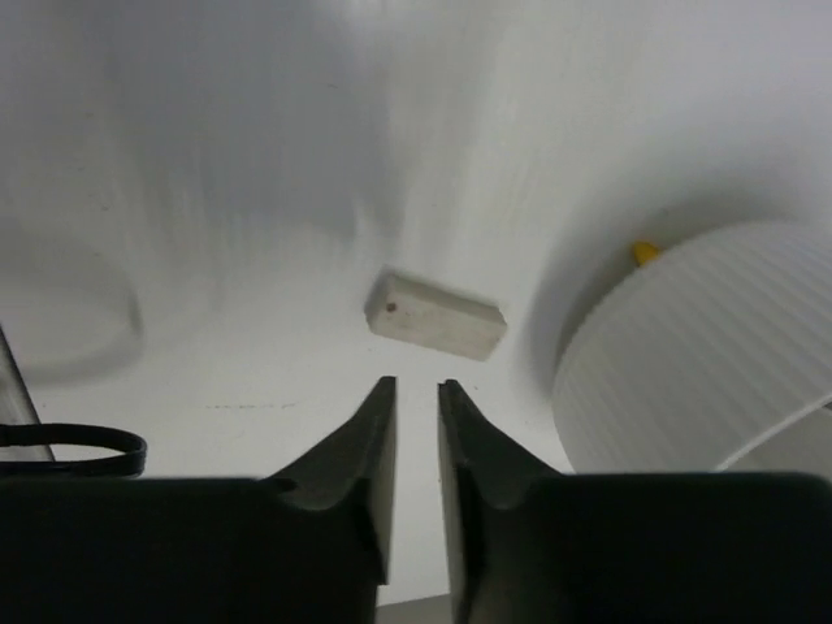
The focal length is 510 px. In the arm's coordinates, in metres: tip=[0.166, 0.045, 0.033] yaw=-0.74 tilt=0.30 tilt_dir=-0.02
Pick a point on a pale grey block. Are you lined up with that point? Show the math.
Pale grey block: at (408, 311)
Where the gripper would land: (387, 301)
Offset right in the image ≈ 0.008 m
Offset up in the image ≈ -0.005 m
Image right, in the arm's axes = (cos(yaw), sin(yaw)) = (cos(-0.74), sin(-0.74)) = (0.738, -0.674)
Image up, in the arm's axes = (-sin(yaw), cos(yaw)) = (0.674, 0.738)
Move = offset right × image right + offset up × image up = 0.008 × (0.738, -0.674) + (-0.005) × (0.674, 0.738) = (0.003, -0.009) m
Target = tip + move = (0.166, 0.045) + (0.003, -0.009) = (0.169, 0.036) m
Length of the move = √(0.003² + (-0.009)²) = 0.009 m
Lined up (within 0.02 m)? 0.009 < 0.02, so yes
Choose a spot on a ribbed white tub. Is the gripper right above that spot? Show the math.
Ribbed white tub: at (697, 369)
Where the gripper would land: (387, 301)
Offset right in the image ≈ 0.087 m
Offset up in the image ≈ -0.002 m
Image right, in the arm's axes = (cos(yaw), sin(yaw)) = (cos(-0.74), sin(-0.74)) = (0.738, -0.674)
Image up, in the arm's axes = (-sin(yaw), cos(yaw)) = (0.674, 0.738)
Move = offset right × image right + offset up × image up = 0.087 × (0.738, -0.674) + (-0.002) × (0.674, 0.738) = (0.063, -0.060) m
Target = tip + move = (0.166, 0.045) + (0.063, -0.060) = (0.229, -0.015) m
Length of the move = √(0.063² + (-0.060)²) = 0.087 m
Lined up (within 0.02 m)? 0.087 ≥ 0.02, so no
